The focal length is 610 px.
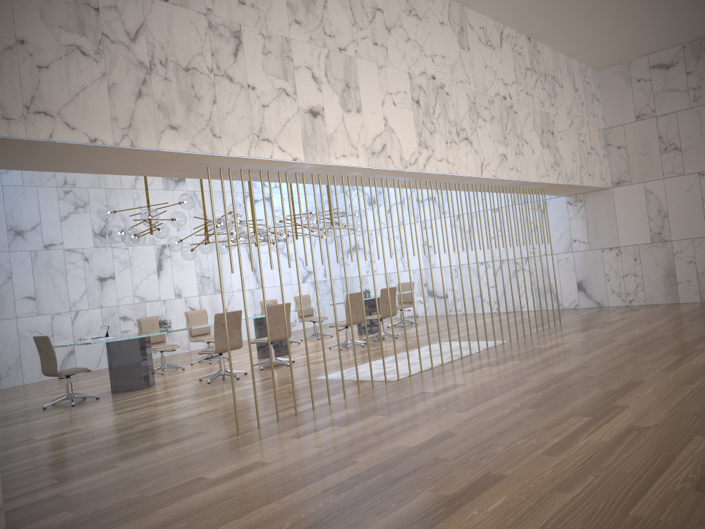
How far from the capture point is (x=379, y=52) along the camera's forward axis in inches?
284

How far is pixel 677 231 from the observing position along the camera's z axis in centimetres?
1208

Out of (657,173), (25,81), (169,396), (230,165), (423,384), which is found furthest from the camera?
(657,173)

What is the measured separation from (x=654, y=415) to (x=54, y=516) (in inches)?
169

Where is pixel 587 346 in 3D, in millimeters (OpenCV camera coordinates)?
(3145, 1100, 8166)

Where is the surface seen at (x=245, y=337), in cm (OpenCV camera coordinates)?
(-268, 182, 1528)

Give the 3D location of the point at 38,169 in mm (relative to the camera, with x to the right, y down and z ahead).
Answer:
(-2606, -792, 5073)

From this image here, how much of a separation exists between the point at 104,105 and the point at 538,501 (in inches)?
157

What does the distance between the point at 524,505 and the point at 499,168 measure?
6651mm

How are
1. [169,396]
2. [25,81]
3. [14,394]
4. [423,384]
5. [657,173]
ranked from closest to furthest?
[25,81] < [423,384] < [169,396] < [14,394] < [657,173]

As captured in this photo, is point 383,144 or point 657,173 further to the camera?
point 657,173

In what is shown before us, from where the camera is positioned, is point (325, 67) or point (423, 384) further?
point (423, 384)

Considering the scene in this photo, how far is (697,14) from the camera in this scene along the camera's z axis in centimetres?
1028

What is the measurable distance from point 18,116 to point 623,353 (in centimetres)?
675

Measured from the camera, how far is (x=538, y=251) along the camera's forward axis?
14012 mm

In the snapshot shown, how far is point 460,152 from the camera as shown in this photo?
8.37 meters

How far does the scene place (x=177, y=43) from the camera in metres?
5.12

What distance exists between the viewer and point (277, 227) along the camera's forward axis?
39.7ft

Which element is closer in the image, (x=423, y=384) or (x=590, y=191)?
(x=423, y=384)

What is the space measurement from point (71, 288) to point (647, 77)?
40.3 feet

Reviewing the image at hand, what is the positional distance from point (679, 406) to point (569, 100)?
810cm

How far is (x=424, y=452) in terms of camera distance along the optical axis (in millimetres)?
4362

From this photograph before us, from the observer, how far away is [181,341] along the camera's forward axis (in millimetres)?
13918
